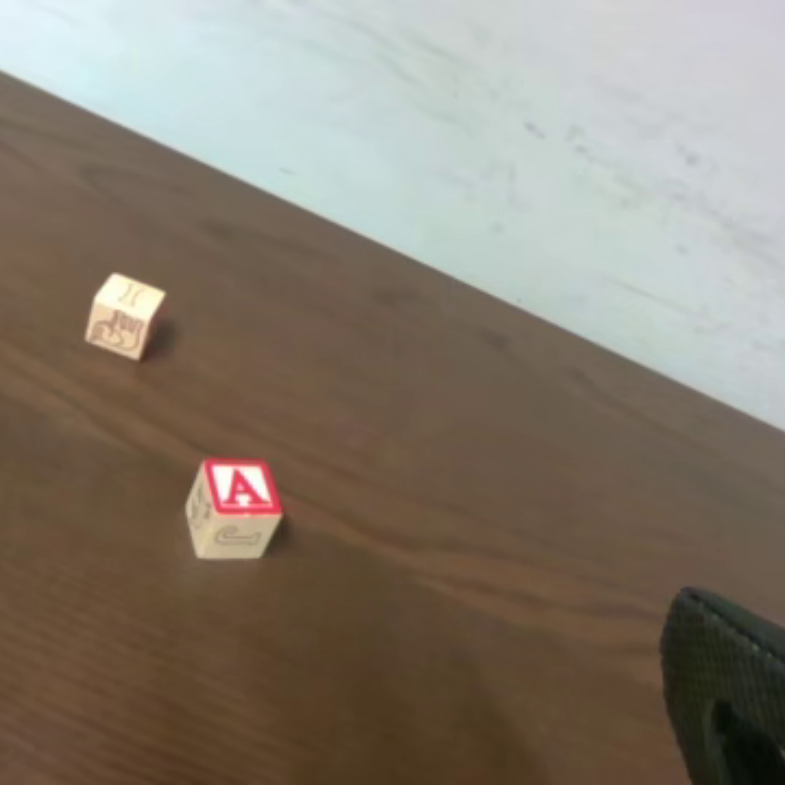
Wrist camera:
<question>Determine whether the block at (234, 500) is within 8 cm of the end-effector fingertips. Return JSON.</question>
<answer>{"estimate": false}</answer>
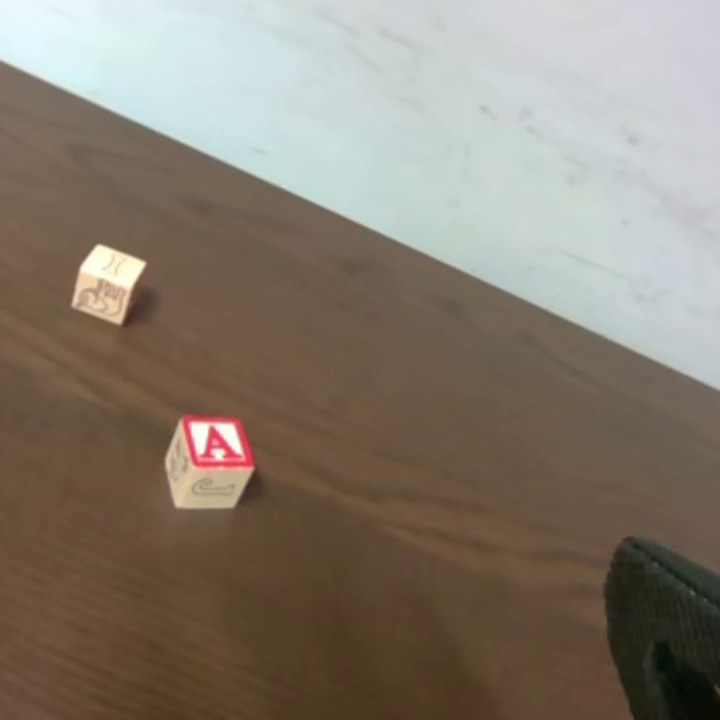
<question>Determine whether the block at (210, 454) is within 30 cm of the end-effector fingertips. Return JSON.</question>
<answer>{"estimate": true}</answer>
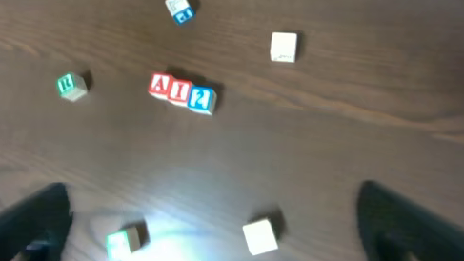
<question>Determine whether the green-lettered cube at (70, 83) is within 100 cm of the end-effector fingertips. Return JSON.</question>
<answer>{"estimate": true}</answer>
